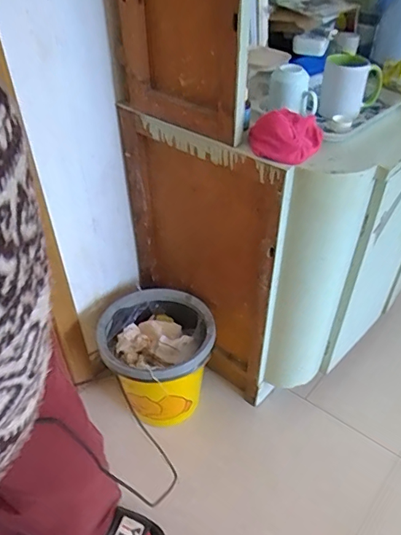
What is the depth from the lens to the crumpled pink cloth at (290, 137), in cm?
79.0
